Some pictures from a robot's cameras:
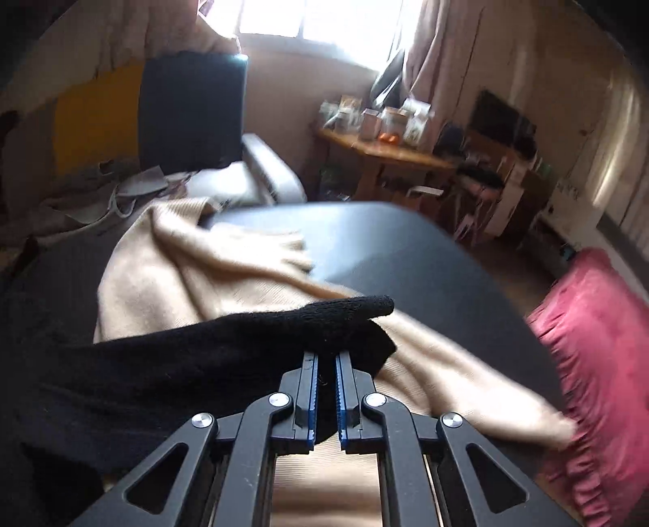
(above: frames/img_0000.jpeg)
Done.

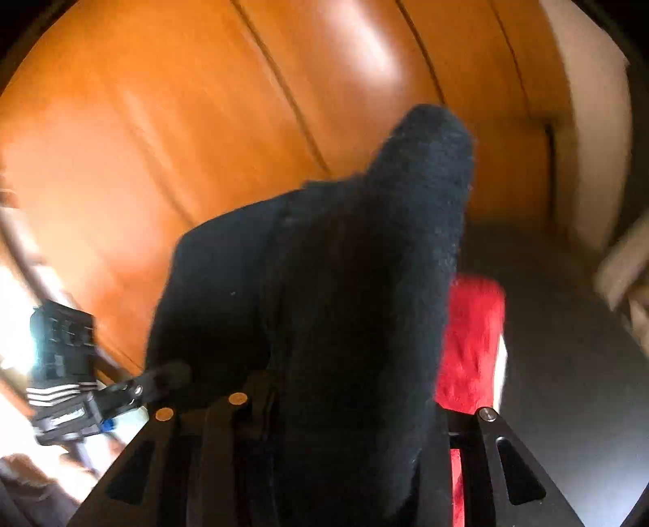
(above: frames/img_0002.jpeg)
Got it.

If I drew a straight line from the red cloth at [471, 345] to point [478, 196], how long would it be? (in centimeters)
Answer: 65.6
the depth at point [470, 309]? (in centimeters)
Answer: 17.8
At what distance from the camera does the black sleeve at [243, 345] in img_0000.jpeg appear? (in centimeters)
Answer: 13.0
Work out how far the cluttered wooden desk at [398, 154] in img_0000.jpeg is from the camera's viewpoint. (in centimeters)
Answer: 84.5
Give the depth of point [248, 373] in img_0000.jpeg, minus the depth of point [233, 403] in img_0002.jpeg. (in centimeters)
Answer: 4.6
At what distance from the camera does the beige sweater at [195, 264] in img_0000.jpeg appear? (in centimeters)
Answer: 24.0
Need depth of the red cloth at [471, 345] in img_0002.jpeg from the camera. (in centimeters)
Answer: 16.4
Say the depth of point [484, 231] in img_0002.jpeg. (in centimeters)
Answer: 48.7
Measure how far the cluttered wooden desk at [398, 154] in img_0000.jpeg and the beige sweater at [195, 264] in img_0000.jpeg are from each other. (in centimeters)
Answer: 88.4
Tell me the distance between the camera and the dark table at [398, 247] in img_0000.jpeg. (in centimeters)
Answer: 39.3
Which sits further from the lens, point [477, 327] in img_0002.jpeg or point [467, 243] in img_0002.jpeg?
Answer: point [467, 243] in img_0002.jpeg
